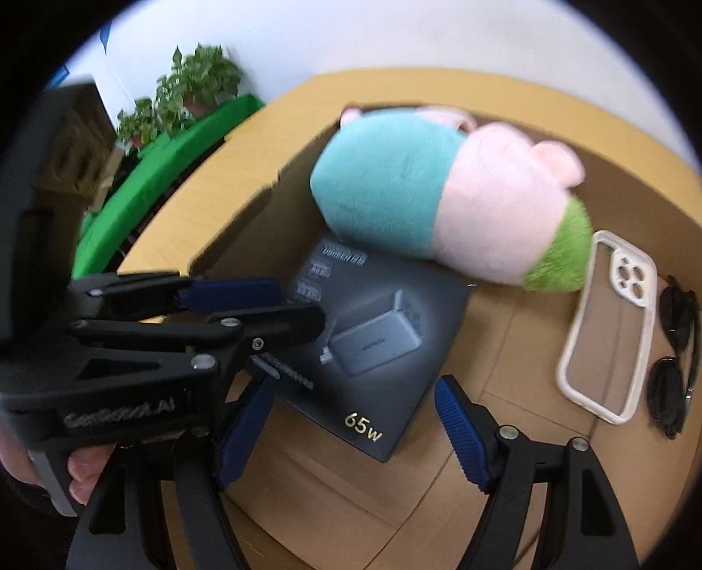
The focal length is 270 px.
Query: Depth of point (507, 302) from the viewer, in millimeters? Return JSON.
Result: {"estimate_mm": 166}
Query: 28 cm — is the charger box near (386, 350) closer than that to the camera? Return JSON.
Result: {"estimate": true}
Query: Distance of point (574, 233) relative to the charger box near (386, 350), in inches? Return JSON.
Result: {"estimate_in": 4.7}
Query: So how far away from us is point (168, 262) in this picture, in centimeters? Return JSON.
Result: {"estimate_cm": 31.4}
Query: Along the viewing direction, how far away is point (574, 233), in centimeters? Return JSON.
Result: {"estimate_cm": 10.3}
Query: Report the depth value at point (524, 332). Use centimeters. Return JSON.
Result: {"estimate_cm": 15.4}
